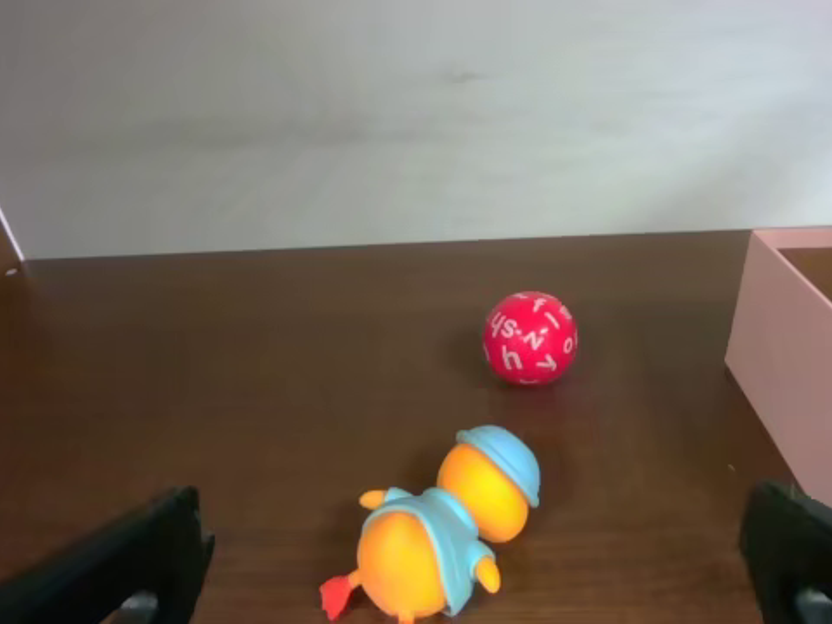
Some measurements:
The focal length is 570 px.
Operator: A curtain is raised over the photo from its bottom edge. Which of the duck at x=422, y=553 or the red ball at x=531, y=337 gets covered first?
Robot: The duck
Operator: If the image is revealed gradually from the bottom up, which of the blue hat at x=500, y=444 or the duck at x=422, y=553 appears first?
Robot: The duck
